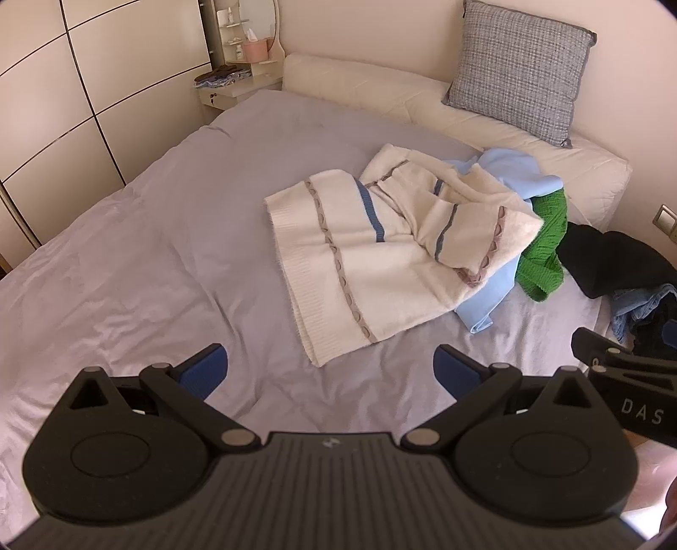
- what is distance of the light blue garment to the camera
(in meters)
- 0.586 metres
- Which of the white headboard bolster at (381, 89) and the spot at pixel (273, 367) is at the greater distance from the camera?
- The white headboard bolster at (381, 89)
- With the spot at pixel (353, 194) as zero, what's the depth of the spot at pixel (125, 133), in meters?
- 0.840 metres
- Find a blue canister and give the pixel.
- I can't tell, because I don't see any blue canister.
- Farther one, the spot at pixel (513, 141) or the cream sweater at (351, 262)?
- The spot at pixel (513, 141)
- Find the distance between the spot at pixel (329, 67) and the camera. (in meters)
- 1.105 metres
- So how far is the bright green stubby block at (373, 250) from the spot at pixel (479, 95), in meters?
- I can't spot any bright green stubby block.
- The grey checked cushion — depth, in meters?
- 0.611 metres
